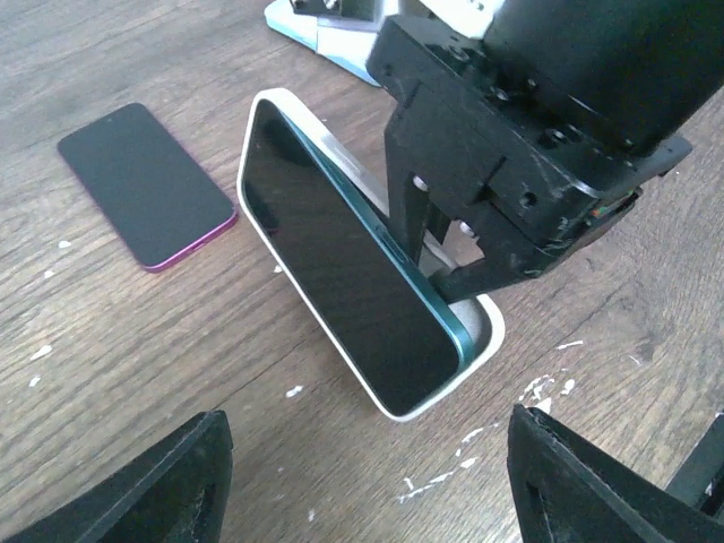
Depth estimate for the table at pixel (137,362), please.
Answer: Relative to the camera, the table at pixel (137,362) sits at a depth of 0.247 metres.
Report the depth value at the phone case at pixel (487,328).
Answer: The phone case at pixel (487,328) lies at roughly 0.162 metres from the camera.
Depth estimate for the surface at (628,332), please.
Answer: The surface at (628,332) has a depth from the camera of 0.252 metres.
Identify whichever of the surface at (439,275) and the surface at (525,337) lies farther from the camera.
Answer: Measured from the camera, the farther of the surface at (439,275) and the surface at (525,337) is the surface at (525,337).
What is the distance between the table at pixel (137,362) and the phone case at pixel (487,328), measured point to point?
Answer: The actual distance between the table at pixel (137,362) and the phone case at pixel (487,328) is close to 0.194 metres.
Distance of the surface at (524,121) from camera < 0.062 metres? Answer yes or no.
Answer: No
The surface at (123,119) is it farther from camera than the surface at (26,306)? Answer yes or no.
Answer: Yes
